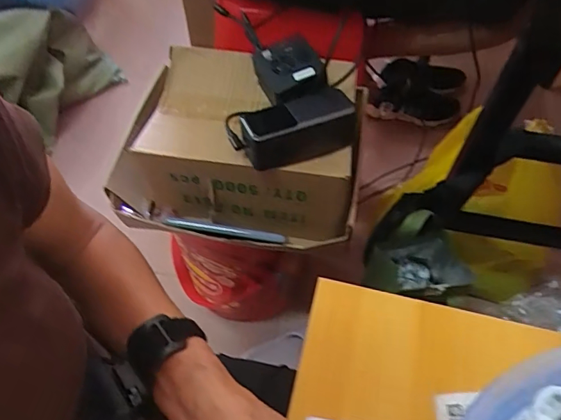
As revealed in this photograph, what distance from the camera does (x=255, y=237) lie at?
0.584 metres

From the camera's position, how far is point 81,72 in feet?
4.097

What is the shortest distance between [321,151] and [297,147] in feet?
0.110

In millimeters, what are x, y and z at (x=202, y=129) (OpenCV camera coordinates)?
(-96, -99, 585)

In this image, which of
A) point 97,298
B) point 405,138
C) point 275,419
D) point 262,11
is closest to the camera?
point 275,419

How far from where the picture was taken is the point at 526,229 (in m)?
0.738

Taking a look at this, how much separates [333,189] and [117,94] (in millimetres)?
885

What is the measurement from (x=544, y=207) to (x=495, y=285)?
17.8 cm

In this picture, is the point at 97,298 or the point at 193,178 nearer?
the point at 97,298

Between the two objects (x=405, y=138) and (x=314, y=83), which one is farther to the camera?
(x=405, y=138)

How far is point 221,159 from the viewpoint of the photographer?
0.539m

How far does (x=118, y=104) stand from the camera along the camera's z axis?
124.3cm

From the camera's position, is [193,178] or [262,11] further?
[262,11]

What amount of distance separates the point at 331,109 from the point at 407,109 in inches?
28.09

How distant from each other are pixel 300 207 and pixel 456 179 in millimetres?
223

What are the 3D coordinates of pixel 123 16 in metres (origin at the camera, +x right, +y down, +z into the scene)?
(-0.406, -0.503, 1.238)

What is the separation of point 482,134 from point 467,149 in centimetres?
3.7

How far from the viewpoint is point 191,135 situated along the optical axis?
22.76 inches

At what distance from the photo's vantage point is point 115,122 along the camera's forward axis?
1262mm

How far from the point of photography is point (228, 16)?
2.176 feet

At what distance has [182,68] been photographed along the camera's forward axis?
2.071ft

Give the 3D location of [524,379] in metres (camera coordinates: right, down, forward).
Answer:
(0.169, 0.117, 0.329)

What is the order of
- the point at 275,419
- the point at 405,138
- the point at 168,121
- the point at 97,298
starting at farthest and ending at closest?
the point at 405,138, the point at 168,121, the point at 97,298, the point at 275,419
